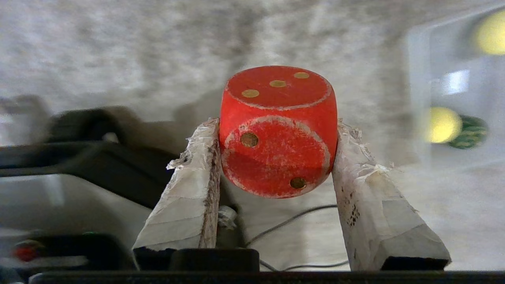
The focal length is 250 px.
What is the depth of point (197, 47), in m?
0.45
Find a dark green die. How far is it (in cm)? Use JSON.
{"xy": [472, 132], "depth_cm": 45.1}
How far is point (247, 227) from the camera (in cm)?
61.1
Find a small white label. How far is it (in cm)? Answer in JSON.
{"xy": [456, 81], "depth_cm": 45.0}
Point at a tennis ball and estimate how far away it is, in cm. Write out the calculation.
Pixel: (442, 124)
Endpoints: (428, 124), (461, 127)
Size in pixels = sqrt((461 - 428)^2 + (127 - 124)^2) = 33 px
Actual size: about 6.2 cm
Depth = focal length * actual size / size in pixels = 250 * 6.2 / 33 = 47.0 cm
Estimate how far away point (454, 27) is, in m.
0.42
